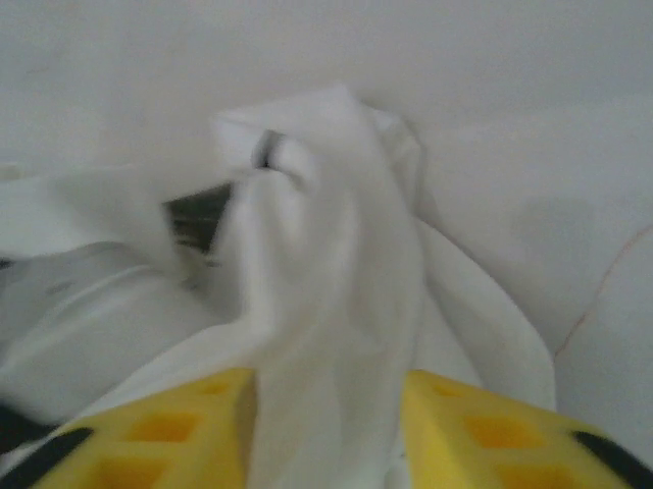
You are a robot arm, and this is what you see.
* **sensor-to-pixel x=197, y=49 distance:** 23.6 centimetres
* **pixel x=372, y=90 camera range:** 18.6 centimetres
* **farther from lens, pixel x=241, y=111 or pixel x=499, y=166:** Pixel x=241, y=111
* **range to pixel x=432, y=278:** 17.1 centimetres
